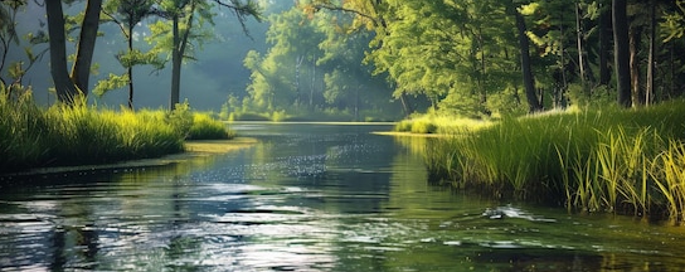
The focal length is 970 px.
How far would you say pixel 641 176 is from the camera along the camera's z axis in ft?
40.0

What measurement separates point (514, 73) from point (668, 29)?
20813 mm

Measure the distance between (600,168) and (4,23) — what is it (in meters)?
17.3

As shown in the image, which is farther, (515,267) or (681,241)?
(681,241)

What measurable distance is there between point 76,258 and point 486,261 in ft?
11.2

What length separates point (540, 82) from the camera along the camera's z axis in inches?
1611

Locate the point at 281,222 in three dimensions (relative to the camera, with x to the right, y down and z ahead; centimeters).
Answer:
(-68, 96, 1084)

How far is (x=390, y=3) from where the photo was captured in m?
53.1

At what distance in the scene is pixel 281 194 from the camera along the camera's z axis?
14.7 m

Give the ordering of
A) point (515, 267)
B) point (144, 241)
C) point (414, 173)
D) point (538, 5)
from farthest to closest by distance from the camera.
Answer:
point (538, 5) → point (414, 173) → point (144, 241) → point (515, 267)

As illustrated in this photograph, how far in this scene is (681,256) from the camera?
8.37m

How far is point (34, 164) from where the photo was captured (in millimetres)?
18957

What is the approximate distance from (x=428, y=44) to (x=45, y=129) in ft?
93.8

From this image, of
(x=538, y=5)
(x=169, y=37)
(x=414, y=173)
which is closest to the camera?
(x=414, y=173)

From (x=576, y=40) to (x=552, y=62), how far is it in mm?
4131

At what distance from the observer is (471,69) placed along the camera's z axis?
145 ft

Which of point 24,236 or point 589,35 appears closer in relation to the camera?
point 24,236

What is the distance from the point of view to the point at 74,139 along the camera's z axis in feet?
68.4

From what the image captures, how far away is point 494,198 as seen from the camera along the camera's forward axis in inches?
552

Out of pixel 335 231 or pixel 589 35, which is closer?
pixel 335 231

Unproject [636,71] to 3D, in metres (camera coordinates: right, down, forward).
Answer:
(8.71, -1.92, 28.70)

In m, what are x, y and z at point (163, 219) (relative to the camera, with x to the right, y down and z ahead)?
(-2.04, 0.95, 11.07)

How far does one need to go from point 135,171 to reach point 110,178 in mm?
1922
